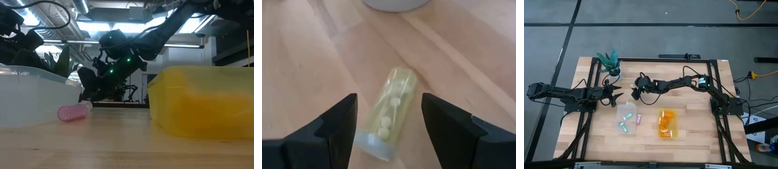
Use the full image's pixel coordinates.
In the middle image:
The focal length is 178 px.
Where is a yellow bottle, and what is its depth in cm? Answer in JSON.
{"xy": [387, 111], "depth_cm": 12.9}
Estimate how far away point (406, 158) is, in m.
0.117
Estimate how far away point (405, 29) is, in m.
0.181
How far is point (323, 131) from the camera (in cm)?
6.1
